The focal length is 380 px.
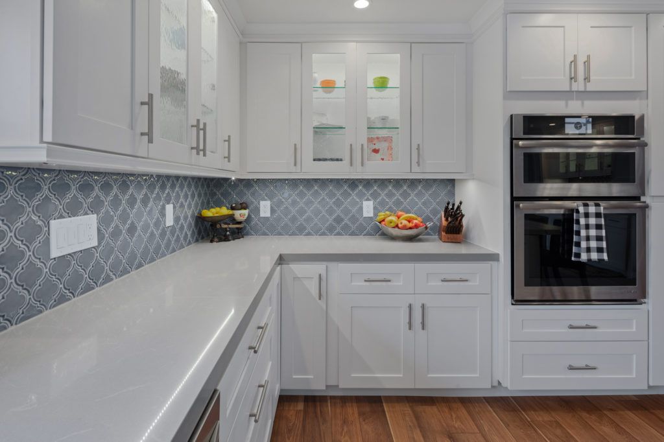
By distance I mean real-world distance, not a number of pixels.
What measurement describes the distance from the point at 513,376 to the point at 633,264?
922mm

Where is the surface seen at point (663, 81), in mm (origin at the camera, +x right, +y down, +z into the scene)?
(1845, -779, 2094)

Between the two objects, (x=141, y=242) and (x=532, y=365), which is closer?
(x=141, y=242)

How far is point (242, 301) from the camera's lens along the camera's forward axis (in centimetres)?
117

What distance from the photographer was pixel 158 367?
727mm

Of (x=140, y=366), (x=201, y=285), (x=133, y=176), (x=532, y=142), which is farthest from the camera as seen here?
(x=532, y=142)

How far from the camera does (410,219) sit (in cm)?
252

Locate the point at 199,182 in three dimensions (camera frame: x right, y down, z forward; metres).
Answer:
(-0.87, -0.25, 2.46)

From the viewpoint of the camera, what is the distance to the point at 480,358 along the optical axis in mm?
2154

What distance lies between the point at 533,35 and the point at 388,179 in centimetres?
117

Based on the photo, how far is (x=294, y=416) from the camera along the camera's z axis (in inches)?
79.7

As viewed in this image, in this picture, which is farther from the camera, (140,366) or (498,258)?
(498,258)

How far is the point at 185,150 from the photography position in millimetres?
1421

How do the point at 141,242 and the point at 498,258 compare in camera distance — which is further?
the point at 498,258

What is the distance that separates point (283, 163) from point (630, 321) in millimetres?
2245

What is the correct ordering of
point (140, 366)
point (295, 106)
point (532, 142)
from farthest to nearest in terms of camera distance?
point (295, 106) → point (532, 142) → point (140, 366)

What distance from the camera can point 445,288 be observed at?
212 cm

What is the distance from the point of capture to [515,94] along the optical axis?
209 centimetres

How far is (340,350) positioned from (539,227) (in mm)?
1298

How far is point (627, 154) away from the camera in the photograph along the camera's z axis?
2061 mm

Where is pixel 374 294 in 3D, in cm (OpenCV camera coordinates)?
(24, 42, 212)

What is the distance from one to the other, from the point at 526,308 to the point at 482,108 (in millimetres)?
1209

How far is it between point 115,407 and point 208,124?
141cm
